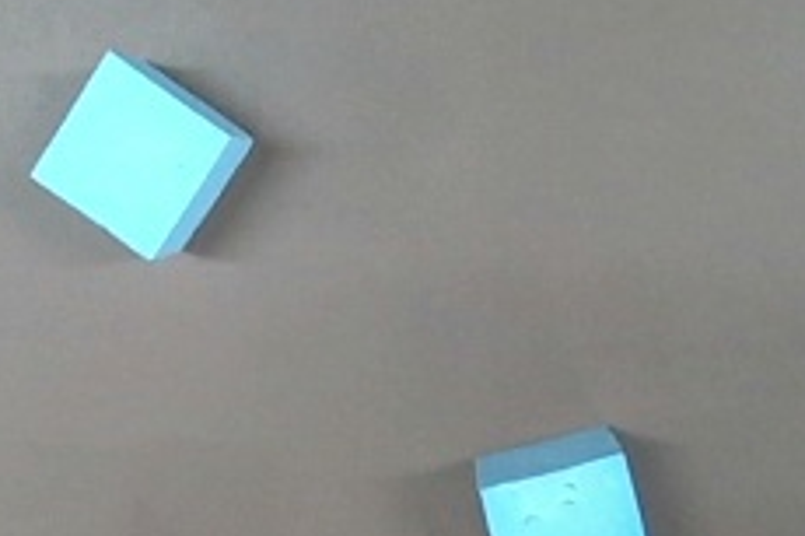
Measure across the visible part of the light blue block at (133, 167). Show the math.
Real size ≈ 6.2 cm
Endpoints: (97, 222), (185, 91)
Size in the image = √((185 − 97)² + (222 − 91)²) = 158 px
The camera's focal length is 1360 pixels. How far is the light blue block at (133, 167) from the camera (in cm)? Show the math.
Distance = focal length × real size / size in the image = 1360 × 6.2 / 158 = 53.4 cm
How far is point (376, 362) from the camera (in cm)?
60.7
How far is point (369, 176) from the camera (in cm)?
58.9
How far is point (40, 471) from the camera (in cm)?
63.2
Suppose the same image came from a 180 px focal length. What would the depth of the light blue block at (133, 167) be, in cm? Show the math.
Distance = focal length × real size / size in the image = 180 × 6.2 / 158 = 7.1 cm
